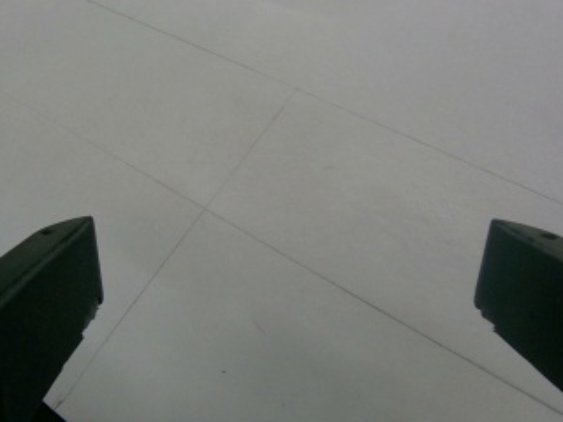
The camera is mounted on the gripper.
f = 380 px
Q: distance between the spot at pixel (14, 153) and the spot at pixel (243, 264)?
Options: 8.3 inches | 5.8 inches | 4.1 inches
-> 5.8 inches
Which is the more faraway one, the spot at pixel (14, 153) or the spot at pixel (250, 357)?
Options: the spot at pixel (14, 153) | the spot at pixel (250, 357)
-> the spot at pixel (14, 153)
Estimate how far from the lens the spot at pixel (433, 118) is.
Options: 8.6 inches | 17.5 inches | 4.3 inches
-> 8.6 inches
